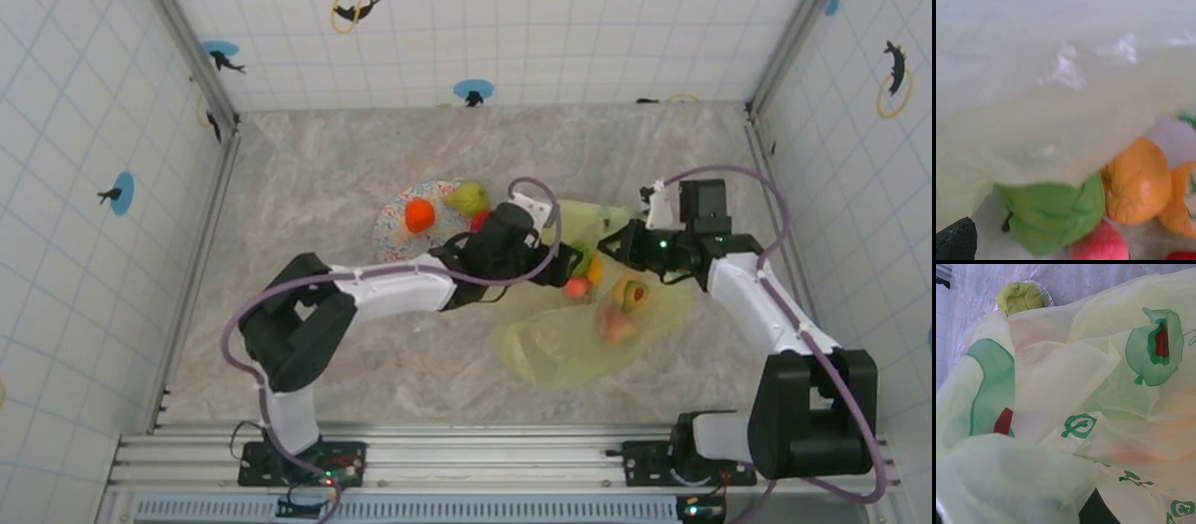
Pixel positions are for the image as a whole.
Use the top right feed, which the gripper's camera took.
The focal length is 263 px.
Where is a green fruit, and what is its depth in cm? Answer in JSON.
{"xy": [1051, 214], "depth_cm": 13.9}
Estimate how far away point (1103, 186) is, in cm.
18.3
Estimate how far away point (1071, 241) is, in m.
0.150
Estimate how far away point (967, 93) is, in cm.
20.6
